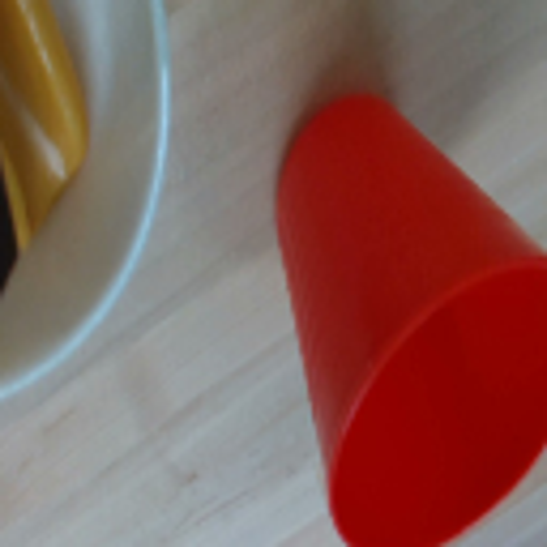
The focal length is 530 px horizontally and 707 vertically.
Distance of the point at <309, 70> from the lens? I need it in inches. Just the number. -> 6.6
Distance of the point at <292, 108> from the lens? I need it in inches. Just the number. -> 6.8
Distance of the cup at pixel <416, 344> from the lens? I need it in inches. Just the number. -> 7.6
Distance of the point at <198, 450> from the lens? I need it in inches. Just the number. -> 9.3
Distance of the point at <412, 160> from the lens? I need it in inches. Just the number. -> 5.7
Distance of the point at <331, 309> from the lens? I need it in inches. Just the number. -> 5.2
